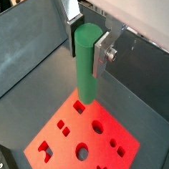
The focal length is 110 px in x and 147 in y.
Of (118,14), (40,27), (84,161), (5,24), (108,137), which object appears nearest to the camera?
(118,14)

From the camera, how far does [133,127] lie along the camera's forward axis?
374 millimetres

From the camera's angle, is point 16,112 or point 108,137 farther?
point 16,112

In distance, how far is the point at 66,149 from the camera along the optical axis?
12.00 inches

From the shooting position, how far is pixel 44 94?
0.442 m

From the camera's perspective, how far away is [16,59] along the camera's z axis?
1.537ft

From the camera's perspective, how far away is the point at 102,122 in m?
0.334

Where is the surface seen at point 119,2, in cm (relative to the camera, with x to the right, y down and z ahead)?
(2.2, -3.9, 7.1)

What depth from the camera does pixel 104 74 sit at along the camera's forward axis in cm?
47.6

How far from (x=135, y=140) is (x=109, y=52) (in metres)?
0.269

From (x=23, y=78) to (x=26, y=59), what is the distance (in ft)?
0.219

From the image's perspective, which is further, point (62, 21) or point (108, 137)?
point (62, 21)

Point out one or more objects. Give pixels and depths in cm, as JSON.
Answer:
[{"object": "green peg", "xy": [87, 64], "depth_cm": 13.2}, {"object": "red block", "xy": [88, 146], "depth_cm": 30.6}]

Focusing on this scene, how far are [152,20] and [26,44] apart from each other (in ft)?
1.742

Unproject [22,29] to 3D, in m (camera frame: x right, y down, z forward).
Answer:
(-0.274, -0.182, 0.481)

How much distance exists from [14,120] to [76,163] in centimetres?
26.3

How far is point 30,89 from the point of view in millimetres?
455

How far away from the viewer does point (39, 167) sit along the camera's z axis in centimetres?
28.6
